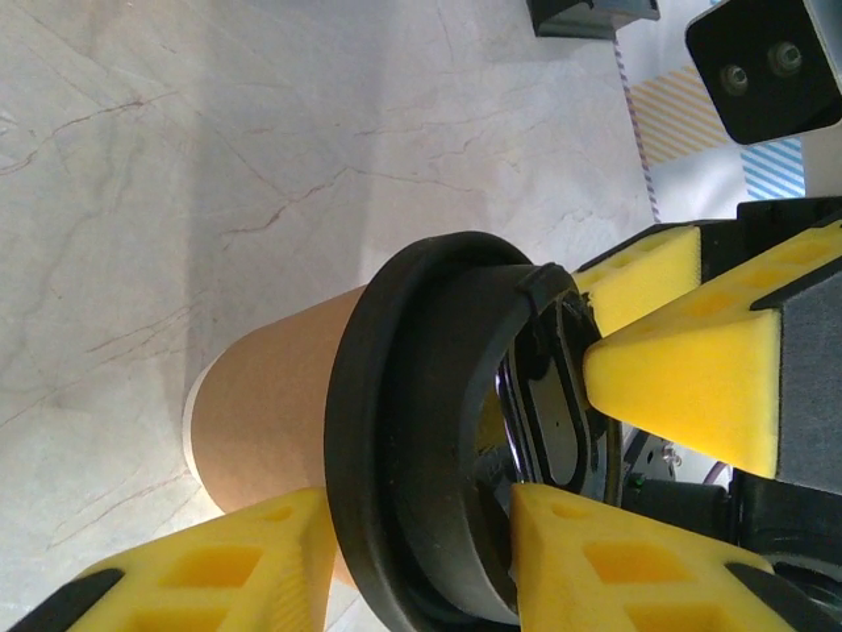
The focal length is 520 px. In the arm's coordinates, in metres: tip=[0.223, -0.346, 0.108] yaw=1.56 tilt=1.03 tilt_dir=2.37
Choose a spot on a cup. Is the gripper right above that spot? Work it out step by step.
Cup: at (265, 407)
Going straight down, the gripper lands at: (418, 513)
Offset right in the picture ≈ -0.005 m
Offset up in the picture ≈ 0.020 m
Picture right, in the arm's axes = (cos(yaw), sin(yaw)) = (cos(1.56), sin(1.56)) = (0.011, 1.000)
Picture up, in the arm's axes = (-sin(yaw), cos(yaw)) = (-1.000, 0.011)
Move = offset right × picture right + offset up × picture up = -0.005 × (0.011, 1.000) + 0.020 × (-1.000, 0.011) = (-0.020, -0.005) m
New position = tip + move = (0.223, -0.346) + (-0.020, -0.005) = (0.203, -0.351) m
Length of the move = √((-0.020)² + (-0.005)²) = 0.021 m
Lined up (within 0.02 m)? 0.021 ≥ 0.02, so no
